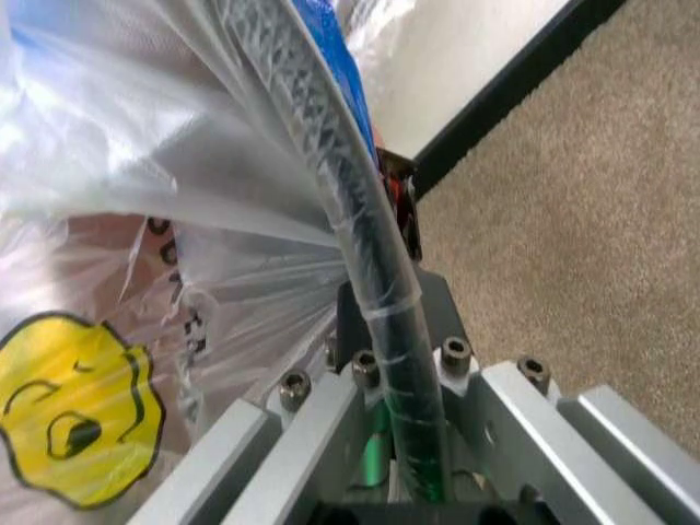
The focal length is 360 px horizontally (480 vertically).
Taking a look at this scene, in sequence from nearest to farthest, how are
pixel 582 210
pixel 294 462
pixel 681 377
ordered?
1. pixel 294 462
2. pixel 681 377
3. pixel 582 210

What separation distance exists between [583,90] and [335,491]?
469 mm

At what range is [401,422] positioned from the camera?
3.27 inches

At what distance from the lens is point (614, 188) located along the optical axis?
14.18 inches

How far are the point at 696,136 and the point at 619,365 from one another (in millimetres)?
177

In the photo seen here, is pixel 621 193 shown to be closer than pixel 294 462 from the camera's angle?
No

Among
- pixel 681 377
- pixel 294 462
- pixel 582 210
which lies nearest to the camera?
pixel 294 462

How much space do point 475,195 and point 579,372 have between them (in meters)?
0.20

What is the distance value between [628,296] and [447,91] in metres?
0.26

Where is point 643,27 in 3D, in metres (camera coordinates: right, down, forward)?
(0.319, -0.192, 0.377)

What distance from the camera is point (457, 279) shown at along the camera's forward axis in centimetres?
45.4

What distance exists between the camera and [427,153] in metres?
0.49

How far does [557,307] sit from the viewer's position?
0.37m

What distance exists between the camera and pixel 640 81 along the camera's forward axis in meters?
0.37

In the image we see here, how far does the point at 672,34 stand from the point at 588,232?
17.2 centimetres

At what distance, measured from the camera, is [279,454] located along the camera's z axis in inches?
2.65

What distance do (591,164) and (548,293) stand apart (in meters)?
0.12

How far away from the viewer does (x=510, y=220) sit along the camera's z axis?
0.43 metres

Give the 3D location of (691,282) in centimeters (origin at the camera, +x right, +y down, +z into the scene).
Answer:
(29.6, 1.1, 30.1)

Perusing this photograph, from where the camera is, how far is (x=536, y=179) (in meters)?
0.42

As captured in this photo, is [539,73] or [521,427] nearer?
[521,427]

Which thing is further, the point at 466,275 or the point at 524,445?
the point at 466,275

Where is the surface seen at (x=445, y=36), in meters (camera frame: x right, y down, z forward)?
(0.110, -0.192, 0.394)
